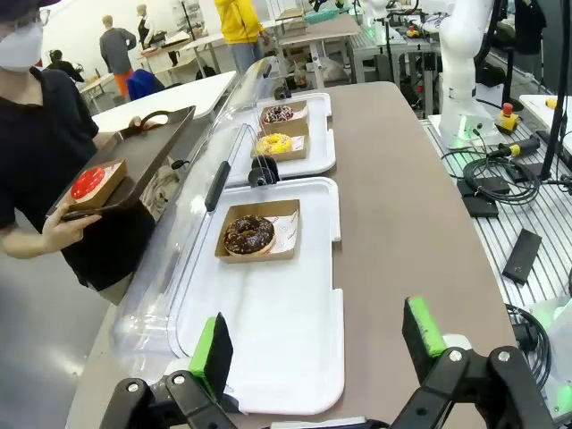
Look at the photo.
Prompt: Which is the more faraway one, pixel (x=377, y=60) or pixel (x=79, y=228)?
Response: pixel (x=377, y=60)

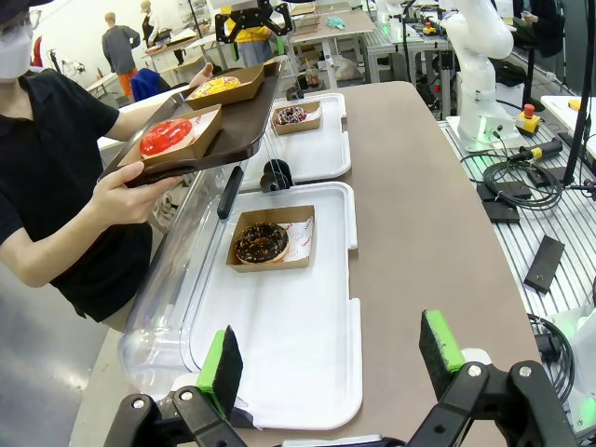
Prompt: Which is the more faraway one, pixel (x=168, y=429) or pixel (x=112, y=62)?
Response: pixel (x=112, y=62)

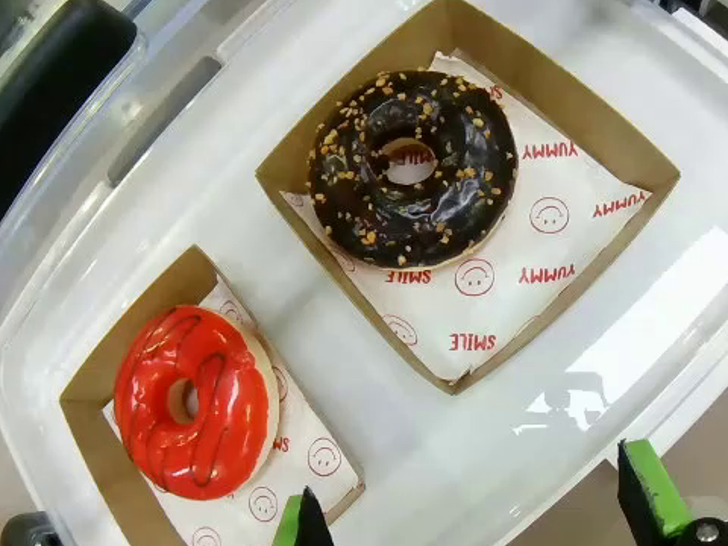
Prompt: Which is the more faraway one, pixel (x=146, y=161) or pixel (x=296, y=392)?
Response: pixel (x=146, y=161)

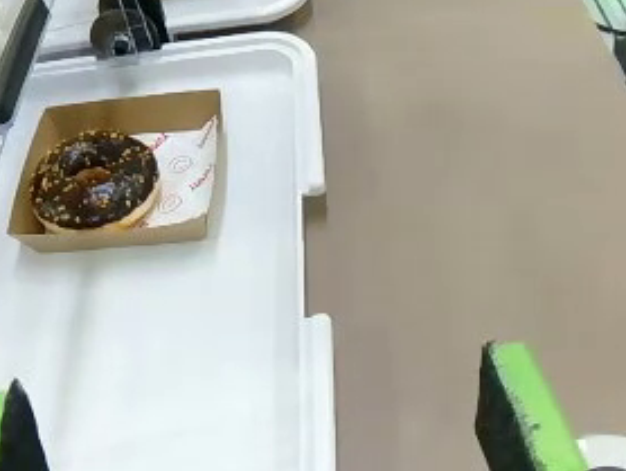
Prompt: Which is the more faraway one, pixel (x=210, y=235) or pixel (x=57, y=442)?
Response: pixel (x=210, y=235)

